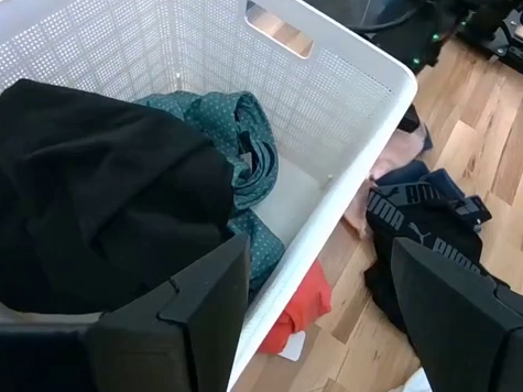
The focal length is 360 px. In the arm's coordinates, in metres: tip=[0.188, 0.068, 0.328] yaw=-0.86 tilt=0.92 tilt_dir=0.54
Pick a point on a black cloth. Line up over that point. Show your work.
Black cloth: at (78, 184)
Going straight down, the gripper lands at: (264, 333)
Offset right in the image ≈ -0.134 m
Offset up in the image ≈ 0.100 m
Image right, in the arm's axes = (cos(yaw), sin(yaw)) = (cos(-0.86), sin(-0.86)) = (0.652, -0.758)
Image up, in the arm's axes = (-sin(yaw), cos(yaw)) = (0.758, 0.652)
Move = offset right × image right + offset up × image up = -0.134 × (0.652, -0.758) + 0.100 × (0.758, 0.652) = (-0.012, 0.167) m
Goal = tip + move = (0.188, 0.068) + (-0.012, 0.167) = (0.176, 0.235) m
Length of the move = √((-0.012)² + 0.167²) = 0.167 m
Lined up before the move (within 0.02 m)? 0.167 ≥ 0.02, so no
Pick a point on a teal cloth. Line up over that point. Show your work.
Teal cloth: at (227, 139)
Going straight down, the gripper lands at: (264, 333)
Offset right in the image ≈ -0.034 m
Offset up in the image ≈ 0.253 m
Image right, in the arm's axes = (cos(yaw), sin(yaw)) = (cos(-0.86), sin(-0.86)) = (0.652, -0.758)
Image up, in the arm's axes = (-sin(yaw), cos(yaw)) = (0.758, 0.652)
Move = offset right × image right + offset up × image up = -0.034 × (0.652, -0.758) + 0.253 × (0.758, 0.652) = (0.170, 0.191) m
Goal = tip + move = (0.188, 0.068) + (0.170, 0.191) = (0.358, 0.259) m
Length of the move = √(0.170² + 0.191²) = 0.256 m
Lined up before the move (within 0.02 m)? 0.256 ≥ 0.02, so no
